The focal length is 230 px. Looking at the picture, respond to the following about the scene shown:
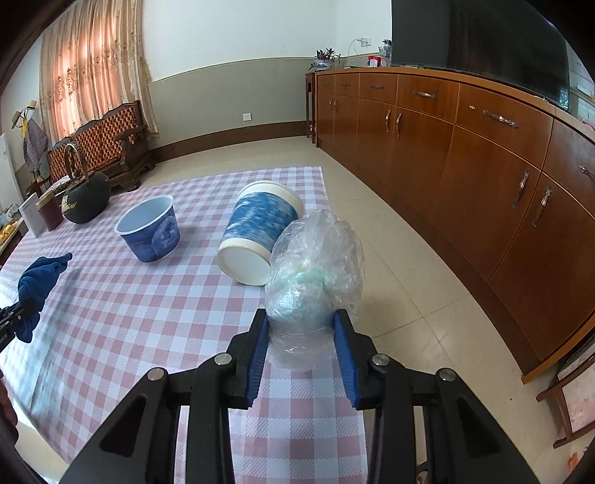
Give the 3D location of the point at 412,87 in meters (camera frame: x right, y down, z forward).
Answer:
(0.489, -0.733, 0.702)

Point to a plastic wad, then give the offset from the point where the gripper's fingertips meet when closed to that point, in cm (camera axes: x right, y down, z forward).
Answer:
[316,268], offset (0.7, -3.0, -1.2)

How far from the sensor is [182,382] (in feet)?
0.210

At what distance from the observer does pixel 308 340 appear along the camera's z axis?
0.359 feet

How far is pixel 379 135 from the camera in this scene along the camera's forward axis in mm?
1067

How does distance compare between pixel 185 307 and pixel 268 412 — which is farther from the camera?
pixel 185 307

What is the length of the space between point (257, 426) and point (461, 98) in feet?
3.172

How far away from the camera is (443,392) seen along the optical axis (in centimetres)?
5.2

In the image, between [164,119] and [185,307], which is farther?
[164,119]

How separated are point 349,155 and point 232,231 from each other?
4.992ft

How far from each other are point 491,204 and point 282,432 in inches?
32.44

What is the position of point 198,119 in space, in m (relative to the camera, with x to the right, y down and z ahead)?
(-1.099, -1.479, 1.967)

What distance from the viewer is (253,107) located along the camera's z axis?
2.051 meters

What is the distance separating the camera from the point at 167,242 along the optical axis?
238 mm

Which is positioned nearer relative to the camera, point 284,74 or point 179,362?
point 179,362

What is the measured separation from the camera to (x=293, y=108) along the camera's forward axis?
215.3cm

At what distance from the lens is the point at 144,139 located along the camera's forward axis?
1.801m

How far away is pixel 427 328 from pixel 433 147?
2.276 feet
